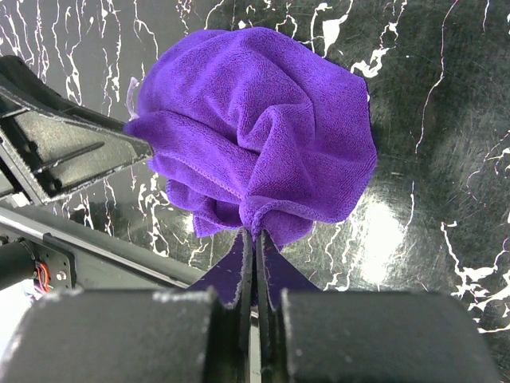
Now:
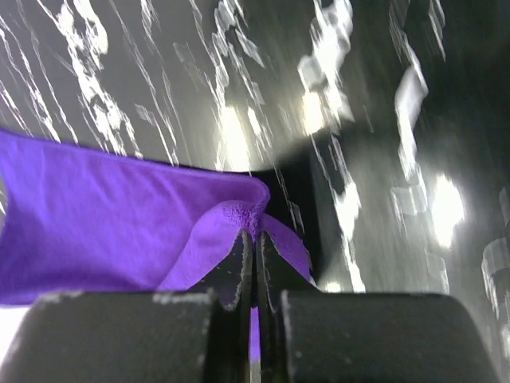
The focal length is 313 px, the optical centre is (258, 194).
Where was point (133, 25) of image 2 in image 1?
out of view
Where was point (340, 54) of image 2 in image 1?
out of view
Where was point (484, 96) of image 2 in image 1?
out of view
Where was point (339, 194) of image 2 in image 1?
out of view
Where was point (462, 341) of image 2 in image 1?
on the gripper
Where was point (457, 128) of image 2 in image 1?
out of view
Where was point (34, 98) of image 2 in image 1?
out of view
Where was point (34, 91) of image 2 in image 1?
out of view
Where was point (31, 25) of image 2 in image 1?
out of view
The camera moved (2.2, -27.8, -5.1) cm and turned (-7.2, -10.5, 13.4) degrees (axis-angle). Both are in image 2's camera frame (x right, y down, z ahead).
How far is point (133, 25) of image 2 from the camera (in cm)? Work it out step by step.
Same point in image 1: out of view, so can't triangulate
Depth by eye ≈ 21.9 cm
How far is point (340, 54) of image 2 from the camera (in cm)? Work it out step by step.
Same point in image 1: out of view, so can't triangulate
Depth by eye ≈ 16.1 cm
